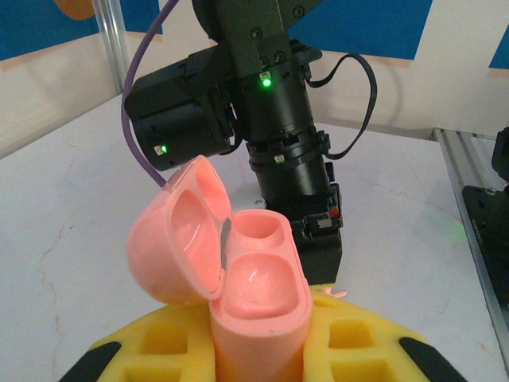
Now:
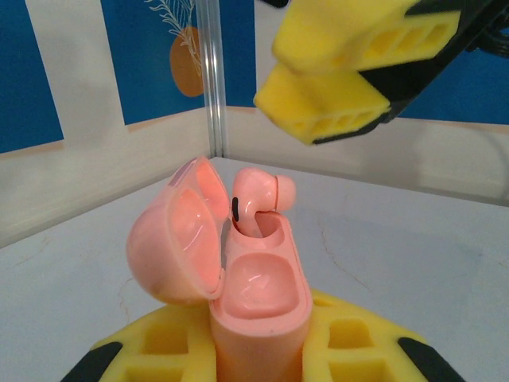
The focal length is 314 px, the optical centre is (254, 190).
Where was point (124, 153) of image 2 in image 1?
[4, 98]
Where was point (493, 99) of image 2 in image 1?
[394, 33]
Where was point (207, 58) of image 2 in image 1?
out of view
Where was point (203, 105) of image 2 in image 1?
[96, 30]
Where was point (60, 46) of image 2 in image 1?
out of view
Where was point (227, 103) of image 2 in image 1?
[127, 28]
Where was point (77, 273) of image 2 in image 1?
out of view
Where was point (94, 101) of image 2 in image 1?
out of view
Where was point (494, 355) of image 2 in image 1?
[381, 270]
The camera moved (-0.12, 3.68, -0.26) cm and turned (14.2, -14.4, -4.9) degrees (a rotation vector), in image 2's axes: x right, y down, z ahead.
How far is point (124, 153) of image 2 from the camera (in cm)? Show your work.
Match in image 1: (4, 98)
Lens distortion: small
Without the rotation = (4, 98) rotated by (-14.2, 14.4, 4.9) degrees = (124, 171)
Shift in y = 171 - 153 = 18 px
Pixels from centre = 171 - 190 = -19 px
Depth = (focal length * move down - pixels from centre * move ahead) / shift = (314 * 3.68 - (-19) * (-0.26)) / 18 = (1155.52 - 4.94) / 18 = 1150.58 / 18 = 63.9 cm
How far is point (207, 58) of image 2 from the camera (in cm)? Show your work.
Match in image 1: out of view, so can't triangulate
Depth: about 79.1 cm
